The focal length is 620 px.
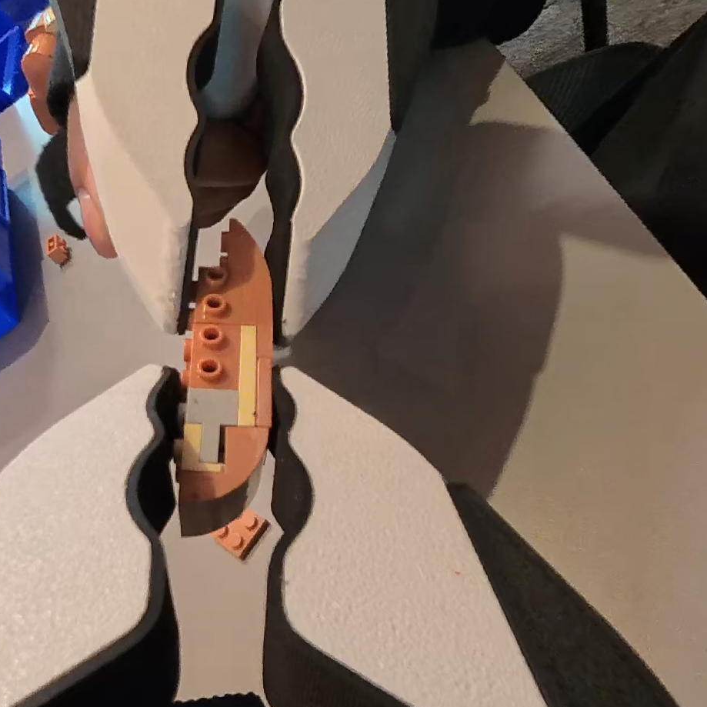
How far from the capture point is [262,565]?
0.196m

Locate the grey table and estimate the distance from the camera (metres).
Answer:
(603,411), 0.194 metres

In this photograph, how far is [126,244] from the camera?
125mm

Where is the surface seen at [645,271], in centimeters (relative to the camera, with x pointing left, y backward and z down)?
(-8.5, -21.8, -2.2)

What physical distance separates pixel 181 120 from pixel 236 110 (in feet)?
0.214

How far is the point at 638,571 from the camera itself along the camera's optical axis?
0.541ft

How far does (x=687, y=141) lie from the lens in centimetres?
24.8

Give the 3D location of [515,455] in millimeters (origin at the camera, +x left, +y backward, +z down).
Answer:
(-45, -194, 31)

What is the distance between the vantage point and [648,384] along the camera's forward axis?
0.195 metres

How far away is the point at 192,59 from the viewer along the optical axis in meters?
0.141

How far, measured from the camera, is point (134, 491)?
86 millimetres

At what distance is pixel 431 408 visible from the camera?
21.2 centimetres

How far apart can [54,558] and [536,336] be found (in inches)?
6.91
